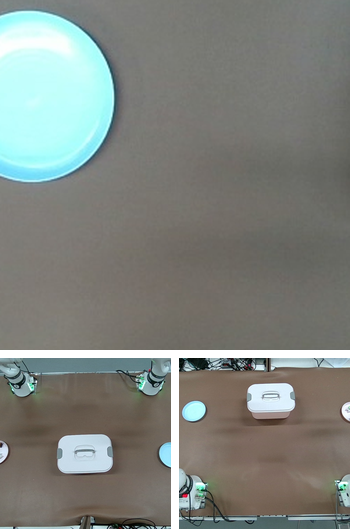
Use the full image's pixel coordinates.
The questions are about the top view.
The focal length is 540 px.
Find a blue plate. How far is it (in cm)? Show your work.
Location: (29, 97)
Edge pixels: (30, 11), (30, 182)
Span in pixels = 182 - 11 = 171 px
Physical span ~ 18.8 cm
Distance = focal length * physical span / span in pixels = 540 * 18.8 / 171 = 59.4 cm
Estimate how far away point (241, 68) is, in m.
0.595
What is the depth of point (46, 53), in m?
0.594
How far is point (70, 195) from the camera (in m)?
0.630
